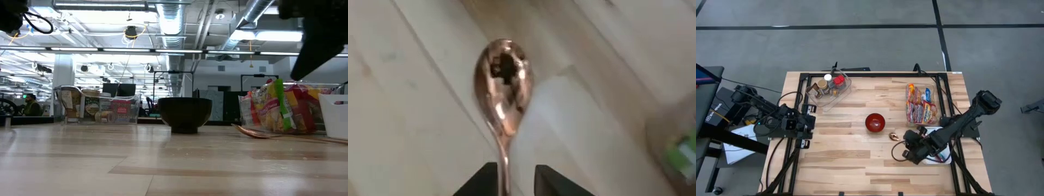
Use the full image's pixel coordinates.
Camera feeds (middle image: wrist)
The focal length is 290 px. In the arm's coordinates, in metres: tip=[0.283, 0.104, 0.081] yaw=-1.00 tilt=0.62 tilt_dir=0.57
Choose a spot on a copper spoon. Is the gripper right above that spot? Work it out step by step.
Copper spoon: at (503, 80)
Where the gripper would land: (505, 188)
Gap right in the image ≈ -0.001 m
Gap up in the image ≈ 0.072 m
Image right, in the arm's axes = (cos(yaw), sin(yaw)) = (cos(-1.00), sin(-1.00)) = (0.540, -0.841)
Image up, in the arm's axes = (-sin(yaw), cos(yaw)) = (0.841, 0.540)
Move = gap right * image right + gap up * image up = -0.001 * (0.540, -0.841) + 0.072 * (0.841, 0.540) = (0.060, 0.040) m
New position = tip + move = (0.283, 0.104) + (0.060, 0.040) = (0.343, 0.144) m
Length of the move = sqrt(0.060^2 + 0.040^2) = 0.072 m
Lined up (within 0.02 m)? 0.072 >= 0.02, so no
